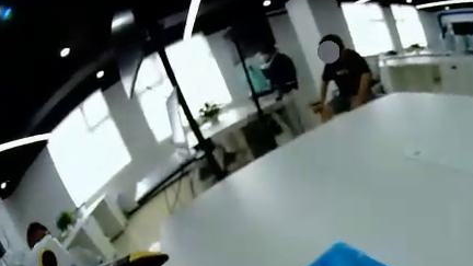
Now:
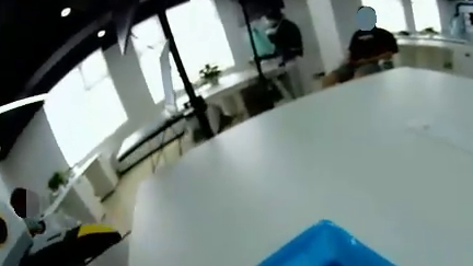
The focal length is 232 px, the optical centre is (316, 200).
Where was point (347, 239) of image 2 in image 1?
[355, 254]
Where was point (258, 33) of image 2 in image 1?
[254, 69]
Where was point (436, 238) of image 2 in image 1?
[428, 247]
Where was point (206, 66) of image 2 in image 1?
[205, 104]
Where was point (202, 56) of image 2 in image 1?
[199, 94]
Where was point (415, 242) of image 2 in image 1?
[411, 252]
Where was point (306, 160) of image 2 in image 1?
[314, 194]
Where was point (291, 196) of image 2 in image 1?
[306, 226]
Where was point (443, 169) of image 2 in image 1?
[433, 188]
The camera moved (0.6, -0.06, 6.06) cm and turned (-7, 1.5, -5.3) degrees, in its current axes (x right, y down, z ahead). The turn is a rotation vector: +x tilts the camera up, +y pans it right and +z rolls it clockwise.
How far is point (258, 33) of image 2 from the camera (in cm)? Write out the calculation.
Same point in image 1: (254, 69)
Lens distortion: too large to triangulate
Depth ≈ 133.3 cm
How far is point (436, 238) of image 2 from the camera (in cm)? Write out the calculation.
Same point in image 1: (428, 247)
Lens distortion: too large to triangulate
Depth ≈ 22.3 cm
